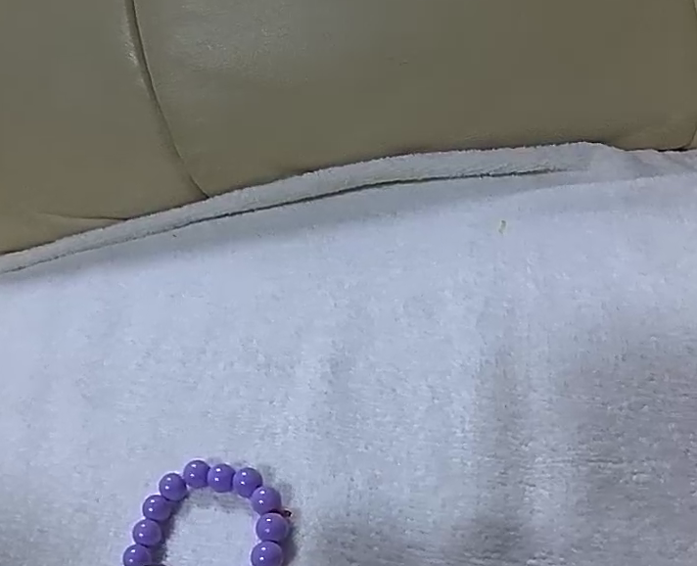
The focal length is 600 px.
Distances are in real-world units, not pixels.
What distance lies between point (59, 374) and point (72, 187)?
0.125 metres

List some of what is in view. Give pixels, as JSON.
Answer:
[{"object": "purple bead bracelet", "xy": [206, 547]}]

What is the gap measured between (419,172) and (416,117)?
28 mm

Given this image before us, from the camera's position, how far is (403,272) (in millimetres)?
244

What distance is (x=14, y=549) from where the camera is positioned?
0.601 feet

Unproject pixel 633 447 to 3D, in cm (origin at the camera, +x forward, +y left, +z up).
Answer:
(16.7, -9.0, -4.6)

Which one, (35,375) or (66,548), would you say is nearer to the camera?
(66,548)

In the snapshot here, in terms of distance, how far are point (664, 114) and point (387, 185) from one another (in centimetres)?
15.0

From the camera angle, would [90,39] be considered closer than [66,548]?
No

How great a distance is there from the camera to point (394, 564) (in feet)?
0.519

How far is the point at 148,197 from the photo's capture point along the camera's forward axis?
1.036 ft

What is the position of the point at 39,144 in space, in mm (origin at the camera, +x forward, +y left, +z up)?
(318, 176, 91)

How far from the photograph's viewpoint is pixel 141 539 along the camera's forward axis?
16.9cm

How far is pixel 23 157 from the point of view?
32.5 cm

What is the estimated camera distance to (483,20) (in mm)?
263

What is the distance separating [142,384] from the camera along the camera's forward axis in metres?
0.231

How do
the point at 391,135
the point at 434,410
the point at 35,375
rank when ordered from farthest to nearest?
the point at 391,135 → the point at 35,375 → the point at 434,410

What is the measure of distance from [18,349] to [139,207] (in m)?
0.102
